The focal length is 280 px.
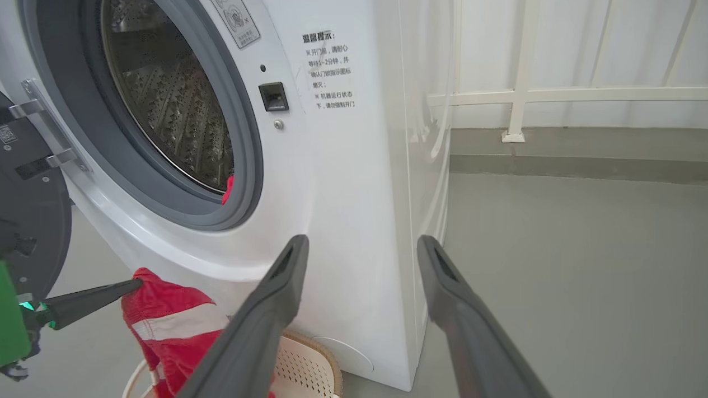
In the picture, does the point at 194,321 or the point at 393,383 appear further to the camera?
the point at 393,383

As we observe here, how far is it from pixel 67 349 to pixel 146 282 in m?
0.594

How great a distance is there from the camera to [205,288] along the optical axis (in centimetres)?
44.8

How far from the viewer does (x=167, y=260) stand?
1.446ft

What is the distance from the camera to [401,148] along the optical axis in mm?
214

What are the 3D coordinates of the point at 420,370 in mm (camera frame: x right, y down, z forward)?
(109, 281, 448)

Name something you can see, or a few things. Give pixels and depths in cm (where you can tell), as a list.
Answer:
- white washing machine (354, 181): 21.4 cm
- white railing (555, 95): 81.8 cm
- cream basket (310, 361): 38.7 cm
- door (29, 204)

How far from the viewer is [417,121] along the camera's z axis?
0.252 m

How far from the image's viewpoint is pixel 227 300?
43.9cm

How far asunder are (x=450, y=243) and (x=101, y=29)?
0.737 meters

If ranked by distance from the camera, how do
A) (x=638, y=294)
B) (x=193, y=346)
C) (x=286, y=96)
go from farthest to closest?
(x=638, y=294)
(x=193, y=346)
(x=286, y=96)

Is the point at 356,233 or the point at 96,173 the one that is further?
the point at 96,173

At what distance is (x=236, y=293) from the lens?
1.358 feet

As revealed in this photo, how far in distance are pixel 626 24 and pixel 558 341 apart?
2.901 ft

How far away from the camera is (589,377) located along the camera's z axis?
0.398m

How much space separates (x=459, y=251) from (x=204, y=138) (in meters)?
0.622

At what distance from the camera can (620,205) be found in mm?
683

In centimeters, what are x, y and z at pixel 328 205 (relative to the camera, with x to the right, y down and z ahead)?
(-2.3, 0.6, 23.9)
